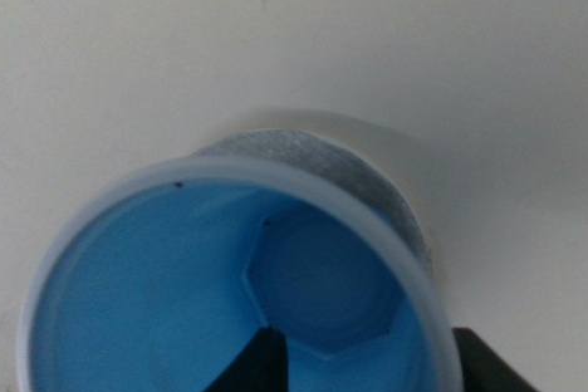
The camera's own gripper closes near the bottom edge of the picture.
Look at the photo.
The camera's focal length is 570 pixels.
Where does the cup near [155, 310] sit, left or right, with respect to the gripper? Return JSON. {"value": "left"}
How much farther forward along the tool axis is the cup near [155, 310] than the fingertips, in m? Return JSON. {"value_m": 0.020}
